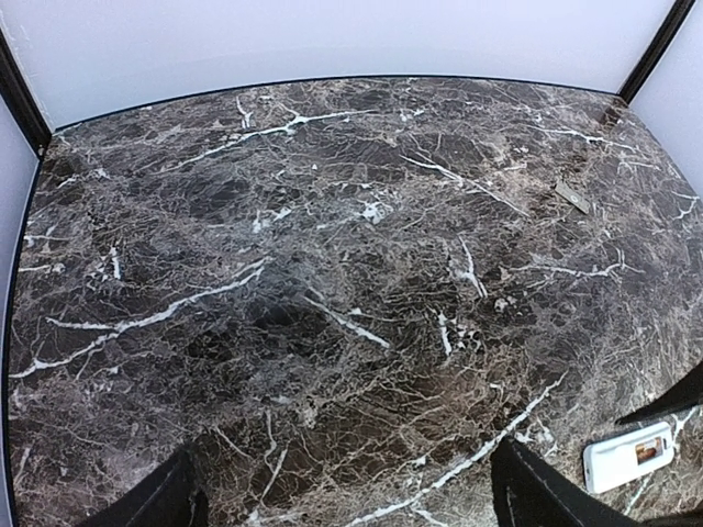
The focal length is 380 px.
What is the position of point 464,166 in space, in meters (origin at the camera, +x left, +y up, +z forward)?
(-0.149, 0.121, 0.435)

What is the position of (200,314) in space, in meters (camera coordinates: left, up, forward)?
(0.124, -0.043, 0.311)

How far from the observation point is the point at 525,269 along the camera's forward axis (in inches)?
14.56

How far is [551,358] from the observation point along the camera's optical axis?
0.323m

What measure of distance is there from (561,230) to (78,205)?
57.0cm

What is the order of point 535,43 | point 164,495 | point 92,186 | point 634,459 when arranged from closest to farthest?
point 164,495
point 634,459
point 92,186
point 535,43

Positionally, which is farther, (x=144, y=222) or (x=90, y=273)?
(x=144, y=222)

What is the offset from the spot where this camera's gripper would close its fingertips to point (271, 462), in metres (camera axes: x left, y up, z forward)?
(0.057, -0.098, 0.166)

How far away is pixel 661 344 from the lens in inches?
13.44

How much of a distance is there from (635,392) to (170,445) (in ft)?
1.509

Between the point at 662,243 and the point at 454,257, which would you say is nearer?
the point at 454,257

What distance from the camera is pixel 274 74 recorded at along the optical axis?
49.4cm

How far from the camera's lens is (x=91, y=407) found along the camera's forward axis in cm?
25.7

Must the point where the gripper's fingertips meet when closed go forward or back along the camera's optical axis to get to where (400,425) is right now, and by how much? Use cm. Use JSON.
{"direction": "forward", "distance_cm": 19.1}

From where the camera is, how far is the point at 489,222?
39.6 centimetres

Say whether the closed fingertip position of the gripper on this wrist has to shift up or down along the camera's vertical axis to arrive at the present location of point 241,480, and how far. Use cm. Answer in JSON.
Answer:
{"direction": "down", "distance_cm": 11.1}

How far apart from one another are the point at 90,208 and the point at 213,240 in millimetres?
162

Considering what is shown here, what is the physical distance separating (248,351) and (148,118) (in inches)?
13.59

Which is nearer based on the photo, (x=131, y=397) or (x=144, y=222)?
(x=131, y=397)

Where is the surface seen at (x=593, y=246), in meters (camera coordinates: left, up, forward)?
(-0.315, 0.023, 0.400)

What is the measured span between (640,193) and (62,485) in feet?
2.706

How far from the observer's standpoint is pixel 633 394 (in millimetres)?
308

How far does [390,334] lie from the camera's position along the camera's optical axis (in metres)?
0.322

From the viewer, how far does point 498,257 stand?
1.224 feet

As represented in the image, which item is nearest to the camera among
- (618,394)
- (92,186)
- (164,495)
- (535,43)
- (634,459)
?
(164,495)

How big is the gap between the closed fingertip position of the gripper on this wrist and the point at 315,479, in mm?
198

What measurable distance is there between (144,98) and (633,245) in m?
0.721
